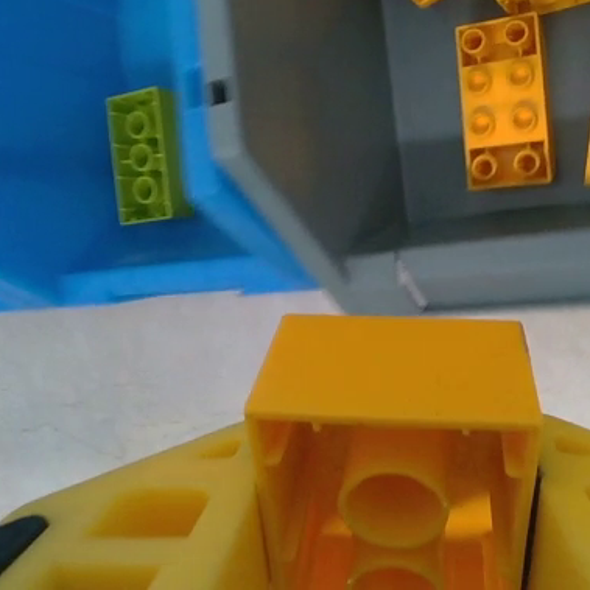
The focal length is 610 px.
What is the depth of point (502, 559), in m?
0.075
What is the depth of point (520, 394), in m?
0.068
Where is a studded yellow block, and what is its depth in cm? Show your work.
Pixel: (498, 53)
Edges: (498, 21), (511, 185)
Apparent span = √((511 − 498)² + (185 − 21)²) = 165 px
Physical span ≈ 6.2 cm
Distance = focal length × physical span / apparent span = 610 × 6.2 / 165 = 22.9 cm
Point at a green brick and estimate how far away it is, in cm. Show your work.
Pixel: (139, 115)
Edges: (136, 93), (155, 219)
Apparent span = √((155 − 136)² + (219 − 93)²) = 127 px
Physical span ≈ 6.2 cm
Distance = focal length × physical span / apparent span = 610 × 6.2 / 127 = 29.8 cm
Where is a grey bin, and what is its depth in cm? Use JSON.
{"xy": [333, 103], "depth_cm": 21.7}
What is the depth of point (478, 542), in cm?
8.1
